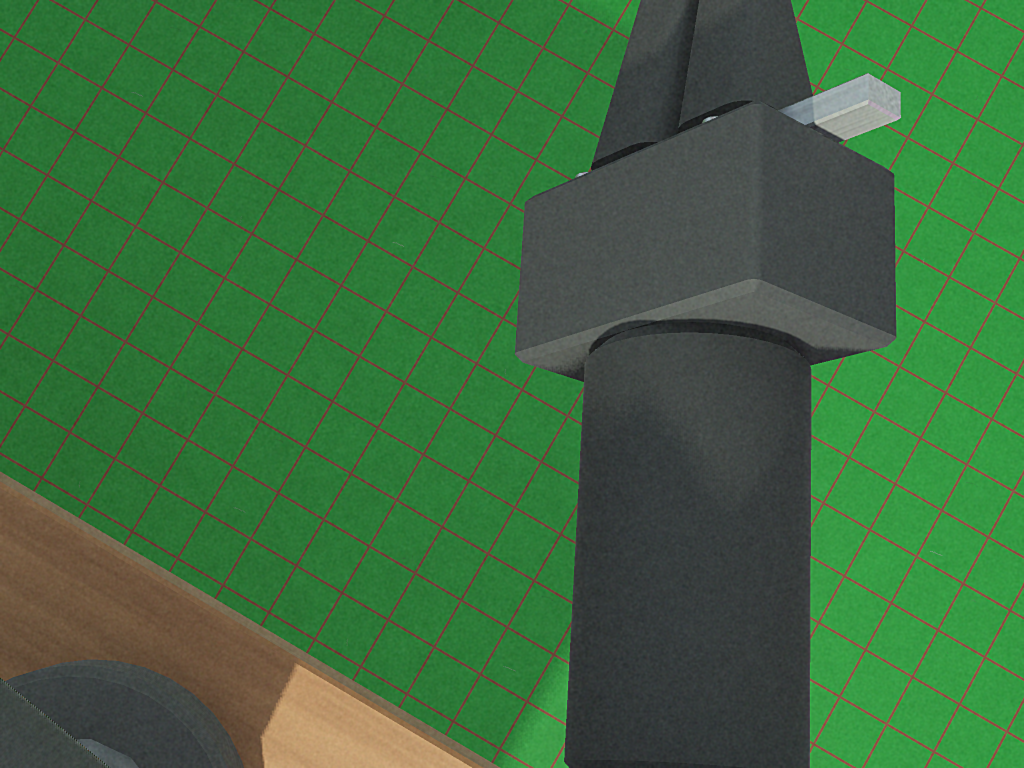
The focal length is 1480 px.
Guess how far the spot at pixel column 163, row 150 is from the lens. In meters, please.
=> It's roughly 1.55 metres from the lens.
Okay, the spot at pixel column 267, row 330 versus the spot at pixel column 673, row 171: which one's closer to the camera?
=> The spot at pixel column 673, row 171 is closer.
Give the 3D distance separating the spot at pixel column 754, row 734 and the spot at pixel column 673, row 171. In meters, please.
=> My estimate is 0.10 metres.
